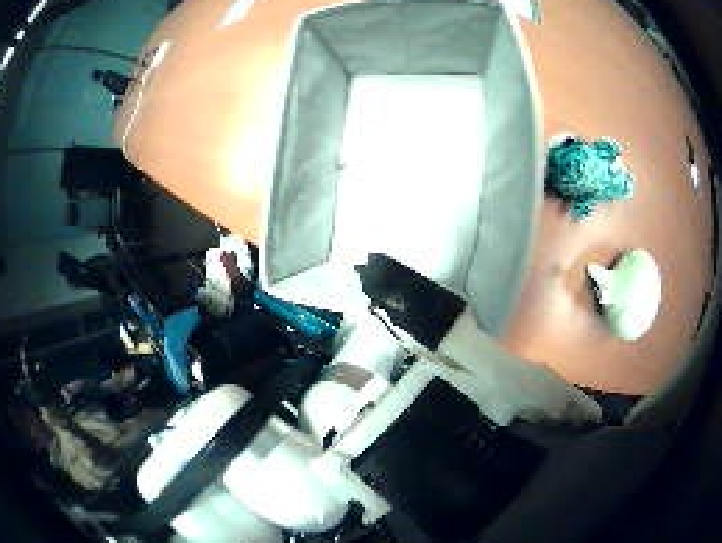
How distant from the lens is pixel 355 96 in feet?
0.88

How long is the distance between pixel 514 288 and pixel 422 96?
29.1cm

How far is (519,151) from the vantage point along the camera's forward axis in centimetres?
13.6

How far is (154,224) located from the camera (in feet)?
6.81

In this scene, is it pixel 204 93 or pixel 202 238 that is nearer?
pixel 204 93

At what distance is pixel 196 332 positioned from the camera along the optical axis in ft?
1.53

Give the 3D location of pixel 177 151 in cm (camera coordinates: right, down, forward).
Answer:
(-59.8, -37.7, 44.9)

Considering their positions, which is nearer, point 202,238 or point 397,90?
point 397,90

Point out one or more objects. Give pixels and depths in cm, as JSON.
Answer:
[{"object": "grey fabric container", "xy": [405, 143], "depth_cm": 27.1}]

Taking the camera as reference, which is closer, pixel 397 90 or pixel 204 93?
pixel 397 90

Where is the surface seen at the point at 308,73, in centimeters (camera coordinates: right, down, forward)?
(-5.6, -22.9, 17.1)

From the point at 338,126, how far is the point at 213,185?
0.38m

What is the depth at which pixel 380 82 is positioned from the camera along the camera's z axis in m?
0.25

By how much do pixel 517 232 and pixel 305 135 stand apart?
23.8cm

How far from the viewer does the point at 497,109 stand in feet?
0.57

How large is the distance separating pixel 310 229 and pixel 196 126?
559mm

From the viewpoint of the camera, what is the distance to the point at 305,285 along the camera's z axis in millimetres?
237

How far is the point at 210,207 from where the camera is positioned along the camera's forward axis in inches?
17.41
